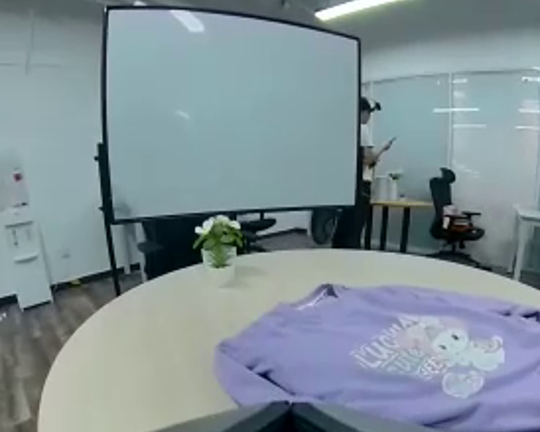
Is the spot at 383,133 nearer to the point the photo was taken from than the spot at 491,182?
Answer:
no
Does the spot at 448,97 or the projection screen located at 231,123 sit farther from the camera?
Answer:
spot at 448,97
Report the depth value at the spot at 97,141. (in m) Leave out the unit.
Answer:
2.72
The spot at 355,42 is how far from the camera? (in m) Leave out the unit.
Answer:
1.43
Length of the straight line joining the spot at 383,133 and the projection screen located at 231,123? (in m) Leave out the unit.
Answer:
3.28
The spot at 491,70 — depth? (in m) Leave out the unit.
Answer:
2.94
